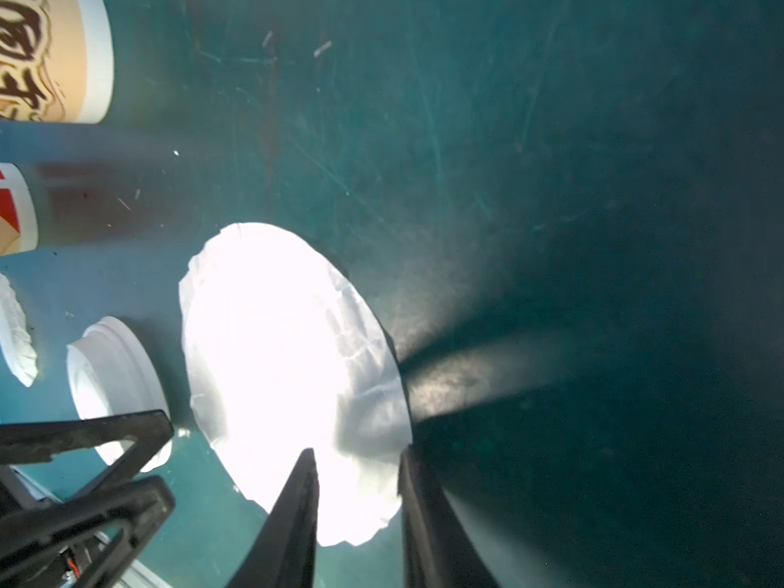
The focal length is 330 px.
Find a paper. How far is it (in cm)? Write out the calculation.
Position in the image: (290, 362)
Edges: (206, 243), (384, 527)
Size in the image = sqrt((384 - 206)^2 + (527 - 243)^2) = 335 px
Physical size: about 11.4 cm
Depth = focal length * physical size / size in the image = 330 * 11.4 / 335 = 11.2 cm
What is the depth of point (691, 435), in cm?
6.3
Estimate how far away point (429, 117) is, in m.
0.078
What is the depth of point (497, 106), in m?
0.070
